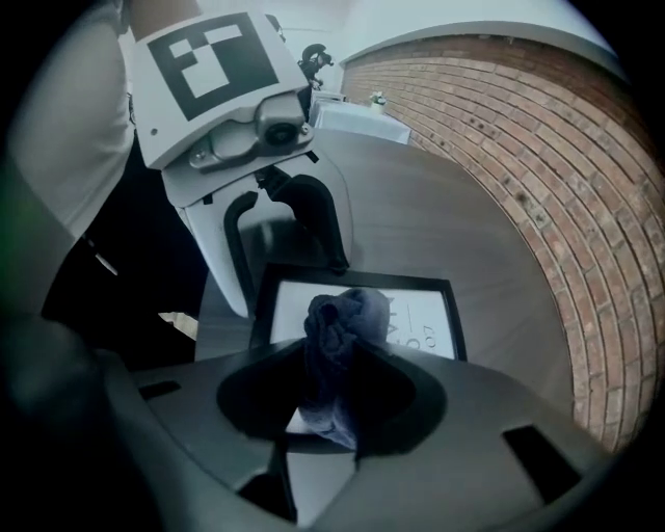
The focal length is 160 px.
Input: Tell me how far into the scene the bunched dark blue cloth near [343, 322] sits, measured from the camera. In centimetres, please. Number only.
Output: 10.3
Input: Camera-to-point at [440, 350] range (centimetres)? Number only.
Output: 12.4
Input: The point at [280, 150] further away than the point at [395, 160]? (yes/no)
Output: no
